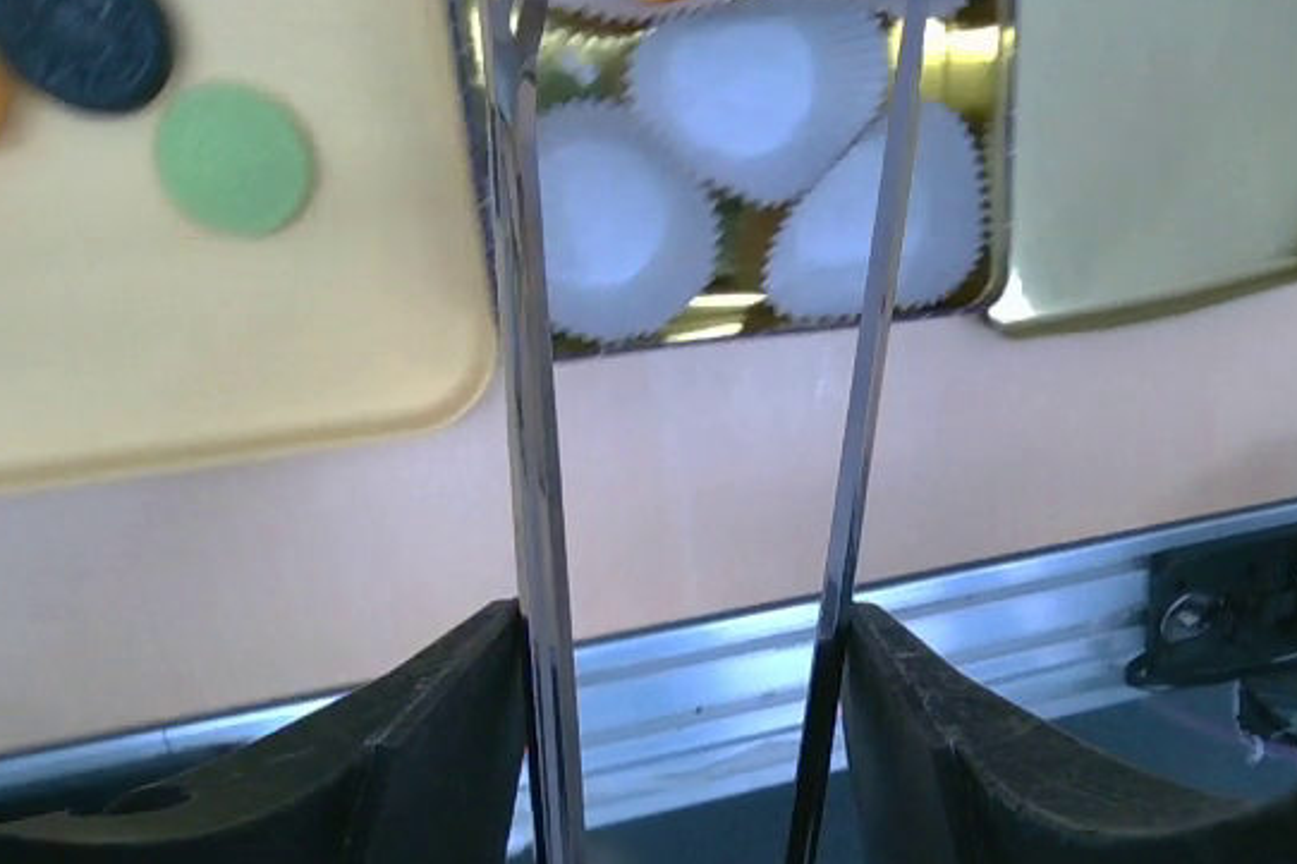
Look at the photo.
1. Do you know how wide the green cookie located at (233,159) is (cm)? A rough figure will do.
5 centimetres
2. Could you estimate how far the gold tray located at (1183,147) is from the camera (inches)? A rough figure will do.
14 inches
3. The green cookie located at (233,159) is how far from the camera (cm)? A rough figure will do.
29 centimetres
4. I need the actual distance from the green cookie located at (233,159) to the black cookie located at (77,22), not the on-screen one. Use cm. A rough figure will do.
5 centimetres
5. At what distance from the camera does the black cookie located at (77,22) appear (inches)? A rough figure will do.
10 inches
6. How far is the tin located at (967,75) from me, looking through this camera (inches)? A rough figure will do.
12 inches
